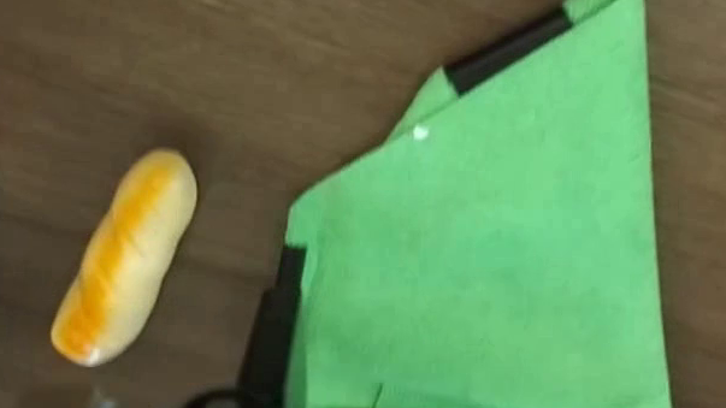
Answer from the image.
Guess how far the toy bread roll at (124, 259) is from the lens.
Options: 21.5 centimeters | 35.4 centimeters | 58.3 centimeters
35.4 centimeters
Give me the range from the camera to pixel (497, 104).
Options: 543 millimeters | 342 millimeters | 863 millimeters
342 millimeters
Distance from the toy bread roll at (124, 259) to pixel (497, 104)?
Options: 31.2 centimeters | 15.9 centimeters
15.9 centimeters
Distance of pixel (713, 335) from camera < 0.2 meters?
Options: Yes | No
No
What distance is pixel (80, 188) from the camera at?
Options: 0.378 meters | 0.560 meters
0.378 meters
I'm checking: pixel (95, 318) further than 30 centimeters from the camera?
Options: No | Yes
Yes
